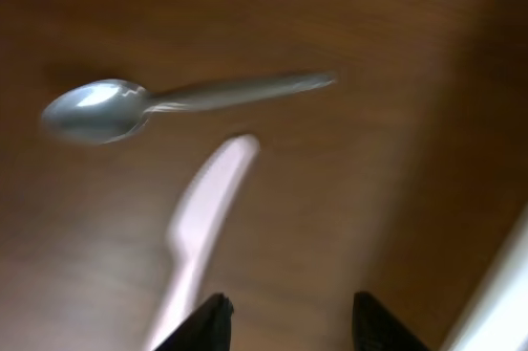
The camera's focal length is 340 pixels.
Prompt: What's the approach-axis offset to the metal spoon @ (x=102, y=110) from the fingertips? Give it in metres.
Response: 0.103 metres

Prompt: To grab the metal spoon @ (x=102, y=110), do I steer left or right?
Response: left

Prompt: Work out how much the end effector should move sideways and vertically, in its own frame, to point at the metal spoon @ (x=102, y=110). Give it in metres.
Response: 0.098 metres to the left, then 0.032 metres up

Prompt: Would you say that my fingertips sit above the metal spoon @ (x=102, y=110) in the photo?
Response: no

